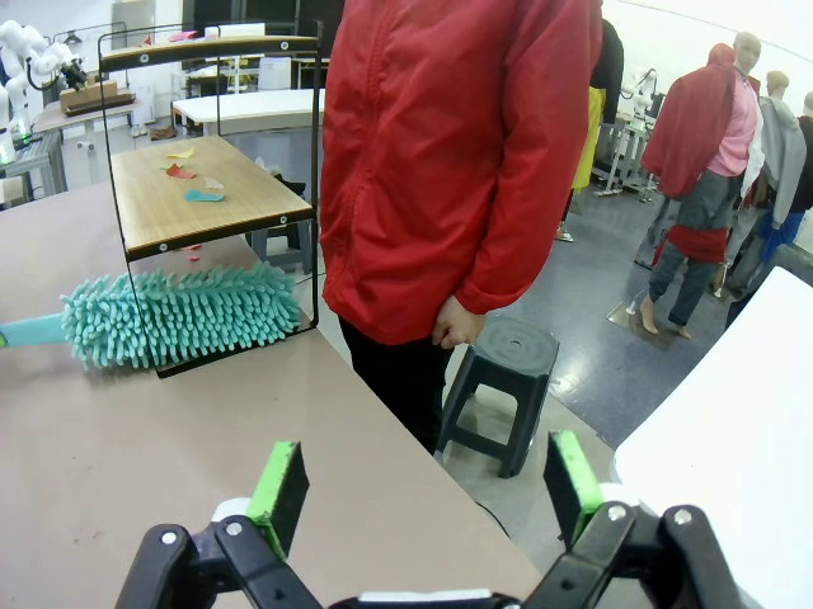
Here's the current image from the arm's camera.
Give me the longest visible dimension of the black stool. Approximately 42.5 cm.
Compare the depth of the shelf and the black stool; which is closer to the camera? The shelf.
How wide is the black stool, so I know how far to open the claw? Approximately 27.5 cm.
